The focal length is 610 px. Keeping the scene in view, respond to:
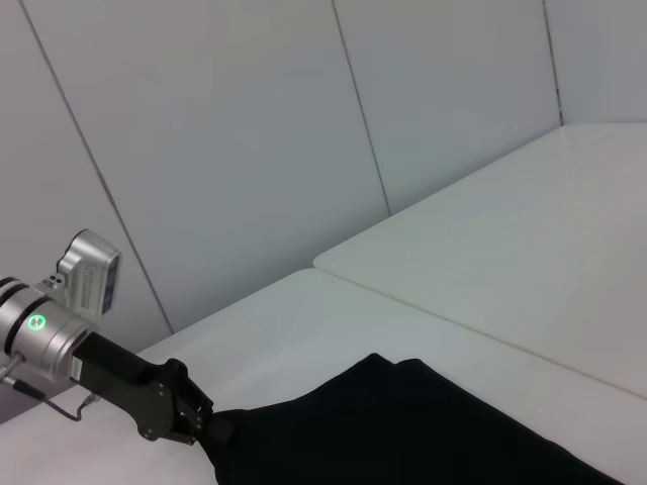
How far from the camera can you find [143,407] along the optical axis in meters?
0.515

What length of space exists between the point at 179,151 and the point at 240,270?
0.643 feet

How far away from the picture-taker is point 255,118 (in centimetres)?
86.9

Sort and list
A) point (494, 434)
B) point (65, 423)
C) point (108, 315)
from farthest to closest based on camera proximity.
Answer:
point (108, 315), point (65, 423), point (494, 434)

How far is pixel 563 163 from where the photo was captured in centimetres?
95.8

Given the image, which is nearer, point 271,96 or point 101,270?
point 101,270

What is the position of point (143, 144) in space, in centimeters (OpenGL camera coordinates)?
(-24.4, 13.1, -80.7)

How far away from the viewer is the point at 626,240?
2.235 feet

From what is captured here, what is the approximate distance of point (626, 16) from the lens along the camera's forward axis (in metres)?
0.948

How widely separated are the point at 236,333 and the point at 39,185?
30.3 centimetres

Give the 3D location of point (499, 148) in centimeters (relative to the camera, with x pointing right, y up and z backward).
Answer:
(30.1, 17.1, -108.6)

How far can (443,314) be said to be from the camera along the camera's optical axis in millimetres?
654

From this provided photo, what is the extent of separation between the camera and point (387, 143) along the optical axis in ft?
3.210

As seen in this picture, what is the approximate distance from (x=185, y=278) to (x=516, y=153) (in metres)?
0.609

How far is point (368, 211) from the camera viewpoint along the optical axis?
99.1cm

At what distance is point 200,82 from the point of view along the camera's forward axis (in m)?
0.823

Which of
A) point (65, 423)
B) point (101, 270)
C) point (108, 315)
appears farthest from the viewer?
point (108, 315)

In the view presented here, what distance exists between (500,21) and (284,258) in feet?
1.749

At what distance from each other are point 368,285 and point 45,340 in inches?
15.50

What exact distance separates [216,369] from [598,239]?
1.501 ft

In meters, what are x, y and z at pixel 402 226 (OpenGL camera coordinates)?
(0.111, 0.027, -0.924)

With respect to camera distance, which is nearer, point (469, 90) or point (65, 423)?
point (65, 423)

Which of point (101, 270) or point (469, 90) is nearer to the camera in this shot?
point (101, 270)
